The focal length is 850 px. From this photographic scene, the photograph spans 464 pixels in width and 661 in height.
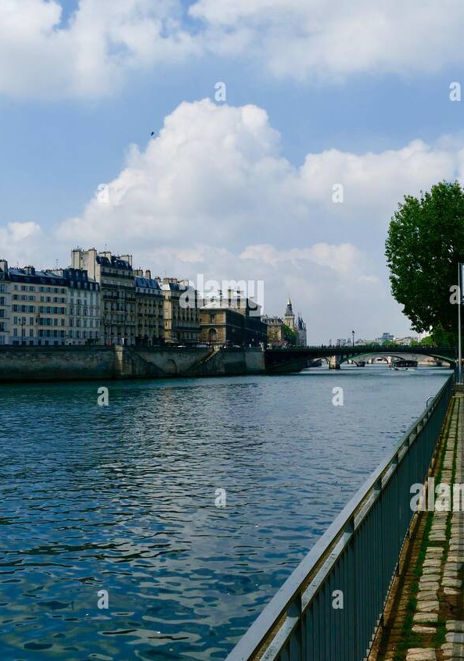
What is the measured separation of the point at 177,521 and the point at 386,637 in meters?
10.1

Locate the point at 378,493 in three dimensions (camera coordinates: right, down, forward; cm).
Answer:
(116, 129, 672)

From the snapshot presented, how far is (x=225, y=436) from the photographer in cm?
3415

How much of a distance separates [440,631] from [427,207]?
234 feet

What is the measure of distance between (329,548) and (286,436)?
28.9 meters

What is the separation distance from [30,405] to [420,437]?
46249 millimetres

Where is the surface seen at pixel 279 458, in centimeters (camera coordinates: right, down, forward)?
(148, 398, 2640)

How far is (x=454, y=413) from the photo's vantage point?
31.7 meters

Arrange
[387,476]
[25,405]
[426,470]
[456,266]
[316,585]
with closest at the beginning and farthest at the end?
[316,585]
[387,476]
[426,470]
[25,405]
[456,266]

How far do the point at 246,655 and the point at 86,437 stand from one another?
31.3 m

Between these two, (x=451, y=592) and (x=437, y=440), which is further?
(x=437, y=440)

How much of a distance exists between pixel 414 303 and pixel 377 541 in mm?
70917

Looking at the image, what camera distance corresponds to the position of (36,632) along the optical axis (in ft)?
34.0

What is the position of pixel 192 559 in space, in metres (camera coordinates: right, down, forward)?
(-0.64, 3.68, 13.56)

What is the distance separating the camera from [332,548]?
497 centimetres

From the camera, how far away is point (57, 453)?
28.2 meters

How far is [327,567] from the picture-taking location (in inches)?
174

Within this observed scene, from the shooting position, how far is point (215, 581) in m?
12.2

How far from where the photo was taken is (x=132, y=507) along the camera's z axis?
18.3 m

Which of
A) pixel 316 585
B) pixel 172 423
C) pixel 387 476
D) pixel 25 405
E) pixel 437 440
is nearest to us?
pixel 316 585

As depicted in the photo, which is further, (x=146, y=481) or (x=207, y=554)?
(x=146, y=481)

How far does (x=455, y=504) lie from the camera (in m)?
12.7

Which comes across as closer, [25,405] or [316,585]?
[316,585]
